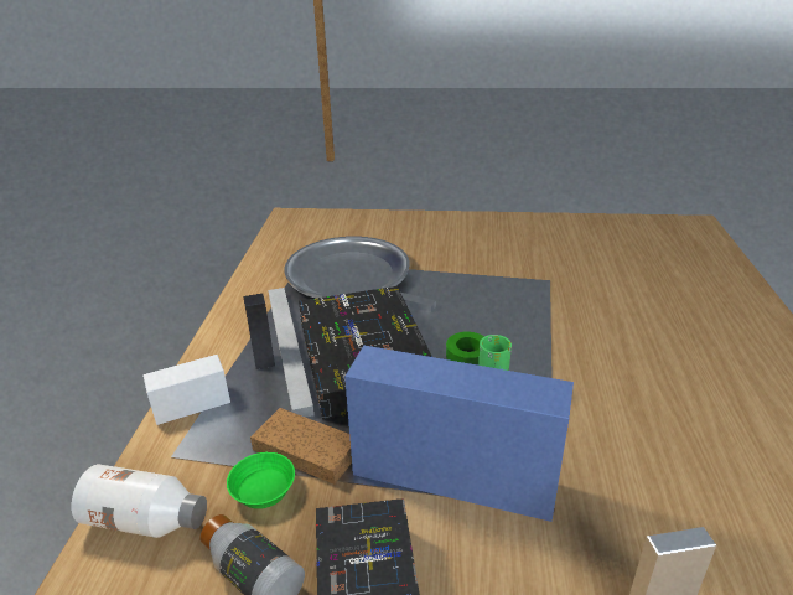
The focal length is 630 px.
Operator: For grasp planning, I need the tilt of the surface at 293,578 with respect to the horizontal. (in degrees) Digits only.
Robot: 90
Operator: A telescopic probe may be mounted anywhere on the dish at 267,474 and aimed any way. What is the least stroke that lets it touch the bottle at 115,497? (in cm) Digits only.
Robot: 2
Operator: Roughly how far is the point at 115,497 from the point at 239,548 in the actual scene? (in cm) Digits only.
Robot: 13
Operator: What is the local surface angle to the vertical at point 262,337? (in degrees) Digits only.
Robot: 0
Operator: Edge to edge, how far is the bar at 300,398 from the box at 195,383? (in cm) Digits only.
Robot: 7
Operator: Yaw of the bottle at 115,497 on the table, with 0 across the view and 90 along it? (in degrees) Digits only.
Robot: 12
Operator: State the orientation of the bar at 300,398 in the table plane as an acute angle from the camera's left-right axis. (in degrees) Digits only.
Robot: 74
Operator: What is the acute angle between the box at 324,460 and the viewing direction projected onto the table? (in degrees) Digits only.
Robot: 61
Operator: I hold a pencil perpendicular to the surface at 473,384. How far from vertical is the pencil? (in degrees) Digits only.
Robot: 0
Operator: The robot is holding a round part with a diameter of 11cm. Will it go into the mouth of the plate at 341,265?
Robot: Yes
